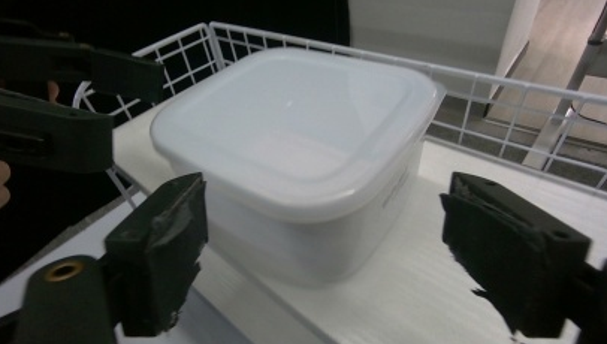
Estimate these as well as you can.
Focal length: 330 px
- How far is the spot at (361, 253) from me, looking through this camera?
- roughly 155 millimeters
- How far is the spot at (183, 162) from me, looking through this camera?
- roughly 143 millimeters
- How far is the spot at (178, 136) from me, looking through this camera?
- roughly 154 millimeters
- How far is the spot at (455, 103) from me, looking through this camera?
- roughly 1742 millimeters
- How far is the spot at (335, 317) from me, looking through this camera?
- roughly 145 millimeters
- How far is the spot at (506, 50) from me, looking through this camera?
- roughly 1458 millimeters
